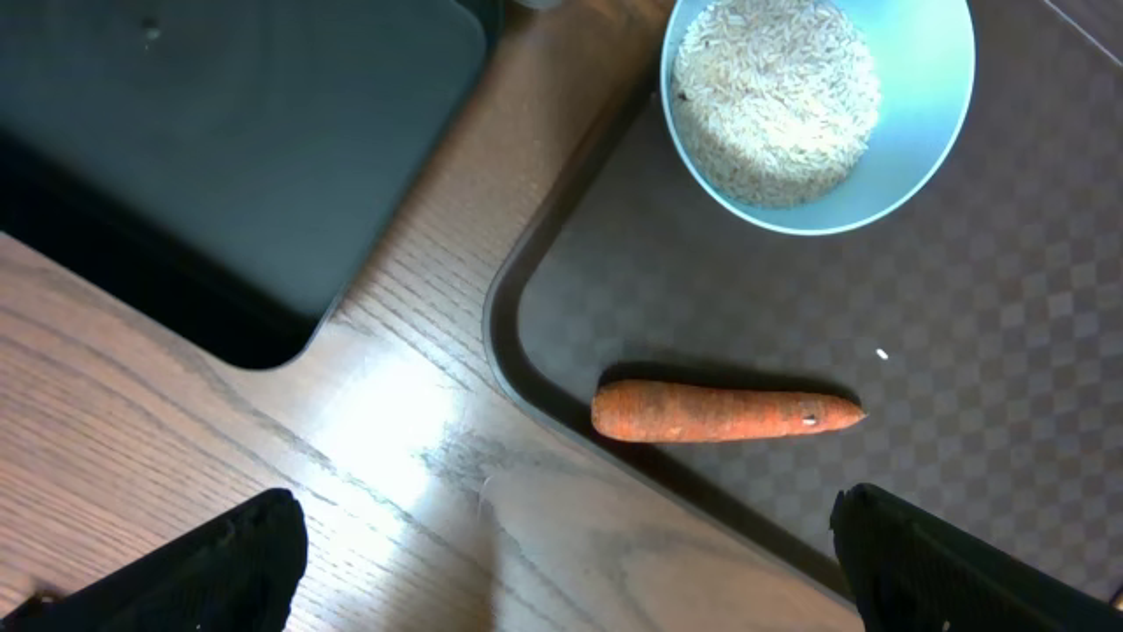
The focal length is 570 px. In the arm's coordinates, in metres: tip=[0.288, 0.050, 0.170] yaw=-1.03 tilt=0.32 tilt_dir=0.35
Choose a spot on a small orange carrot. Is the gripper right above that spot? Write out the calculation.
Small orange carrot: at (644, 411)
Spot straight below the gripper: (540, 334)
Gap right in the image: about 0.045 m
Gap up in the image: about -0.030 m
Image right, in the arm's axes = (cos(yaw), sin(yaw)) = (cos(-1.03), sin(-1.03)) = (0.515, -0.857)
Image up, in the arm's axes = (-sin(yaw), cos(yaw)) = (0.857, 0.515)
Move = gap right * image right + gap up * image up = 0.045 * (0.515, -0.857) + (-0.030) * (0.857, 0.515) = (-0.003, -0.054) m
Goal = tip + move = (0.288, 0.050) + (-0.003, -0.054) = (0.285, -0.004) m
Length of the move = sqrt((-0.003)^2 + (-0.054)^2) = 0.054 m
Lined up (within 0.02 m)? 0.054 >= 0.02, so no
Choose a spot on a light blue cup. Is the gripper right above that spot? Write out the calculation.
Light blue cup: at (918, 32)
Spot straight below the gripper: (540, 334)
Gap right in the image: about 0.149 m
Gap up in the image: about 0.130 m
Image right, in the arm's axes = (cos(yaw), sin(yaw)) = (cos(-1.03), sin(-1.03)) = (0.515, -0.857)
Image up, in the arm's axes = (-sin(yaw), cos(yaw)) = (0.857, 0.515)
Move = gap right * image right + gap up * image up = 0.149 * (0.515, -0.857) + 0.130 * (0.857, 0.515) = (0.188, -0.061) m
Goal = tip + move = (0.288, 0.050) + (0.188, -0.061) = (0.476, -0.011) m
Length of the move = sqrt(0.188^2 + (-0.061)^2) = 0.198 m
Lined up (within 0.02 m)? 0.198 >= 0.02, so no
